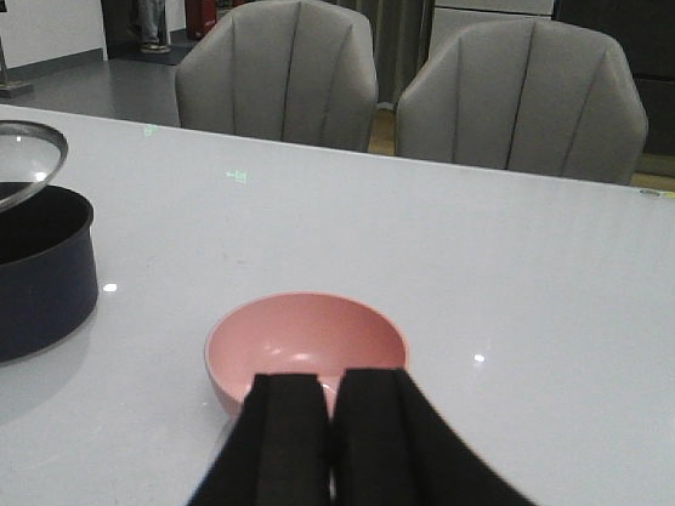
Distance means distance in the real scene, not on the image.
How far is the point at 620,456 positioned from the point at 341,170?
0.555 metres

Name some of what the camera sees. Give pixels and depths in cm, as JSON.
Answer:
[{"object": "bowl", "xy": [305, 341], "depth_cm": 45.2}]

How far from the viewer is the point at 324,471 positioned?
0.088m

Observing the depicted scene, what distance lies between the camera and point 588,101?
112.6cm

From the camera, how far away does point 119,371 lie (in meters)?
0.448

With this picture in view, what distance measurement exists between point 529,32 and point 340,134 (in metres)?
0.420

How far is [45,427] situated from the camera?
39.6 centimetres

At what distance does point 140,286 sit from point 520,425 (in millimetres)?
353

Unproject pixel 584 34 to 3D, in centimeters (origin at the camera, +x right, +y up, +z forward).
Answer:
(47.3, 41.9, 116.1)

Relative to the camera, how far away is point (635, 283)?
23.61 inches

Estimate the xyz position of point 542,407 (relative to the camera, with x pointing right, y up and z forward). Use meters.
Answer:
(0.147, -0.111, 0.434)

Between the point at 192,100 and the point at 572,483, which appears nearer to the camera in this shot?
the point at 572,483

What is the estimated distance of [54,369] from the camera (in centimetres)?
44.8

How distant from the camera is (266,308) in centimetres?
44.2

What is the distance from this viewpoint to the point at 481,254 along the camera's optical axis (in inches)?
25.24

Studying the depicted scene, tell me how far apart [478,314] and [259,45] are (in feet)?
3.186

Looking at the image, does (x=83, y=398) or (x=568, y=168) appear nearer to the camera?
(x=83, y=398)

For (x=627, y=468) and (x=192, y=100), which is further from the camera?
(x=192, y=100)
